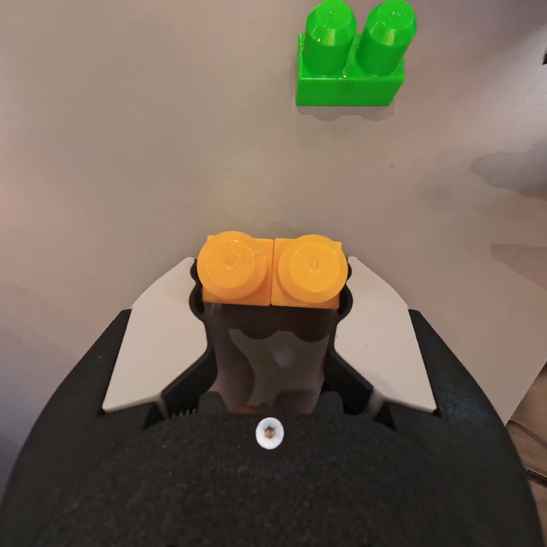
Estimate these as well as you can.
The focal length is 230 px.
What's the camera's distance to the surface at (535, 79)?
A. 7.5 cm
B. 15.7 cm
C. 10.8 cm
B
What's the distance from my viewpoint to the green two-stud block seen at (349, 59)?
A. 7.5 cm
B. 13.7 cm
B
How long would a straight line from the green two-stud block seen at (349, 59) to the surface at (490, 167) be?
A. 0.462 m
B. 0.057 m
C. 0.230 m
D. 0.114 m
D
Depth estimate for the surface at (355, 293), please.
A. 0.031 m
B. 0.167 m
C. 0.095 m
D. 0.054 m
C
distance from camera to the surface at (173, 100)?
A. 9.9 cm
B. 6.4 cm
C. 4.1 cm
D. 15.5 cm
D
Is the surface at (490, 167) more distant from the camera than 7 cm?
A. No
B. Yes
B
